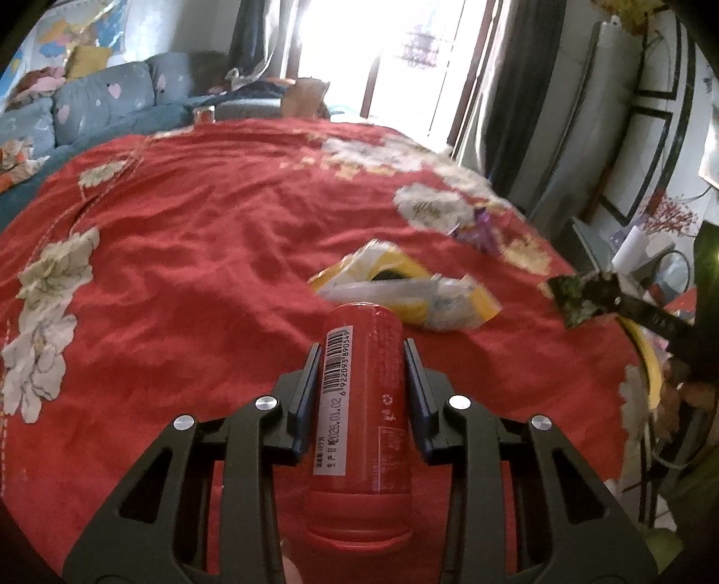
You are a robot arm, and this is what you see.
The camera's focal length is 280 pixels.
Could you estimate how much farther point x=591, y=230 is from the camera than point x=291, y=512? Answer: 88.0 centimeters farther.
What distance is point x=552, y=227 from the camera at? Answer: About 149.4 centimeters.
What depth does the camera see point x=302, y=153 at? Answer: Maybe 35.0 centimeters.
